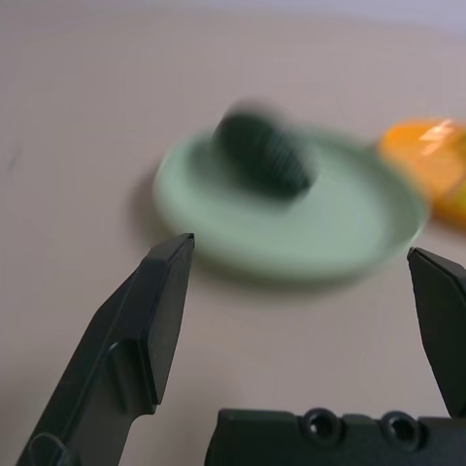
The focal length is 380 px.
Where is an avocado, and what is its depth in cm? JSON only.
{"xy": [263, 150], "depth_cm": 26.8}
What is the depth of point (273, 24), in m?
0.693
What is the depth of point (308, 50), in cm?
59.0
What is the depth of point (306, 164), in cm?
28.1
